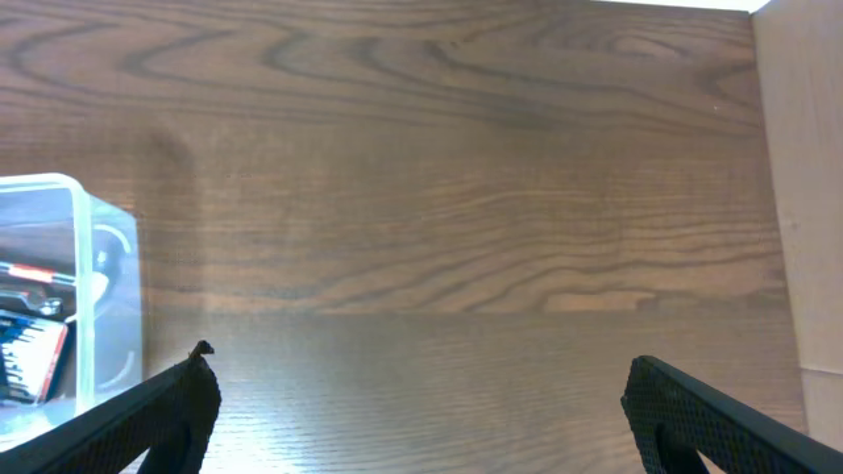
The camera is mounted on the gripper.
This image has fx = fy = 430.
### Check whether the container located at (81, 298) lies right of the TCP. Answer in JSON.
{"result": false}

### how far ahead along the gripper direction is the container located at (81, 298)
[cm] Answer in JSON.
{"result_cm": 17.4}

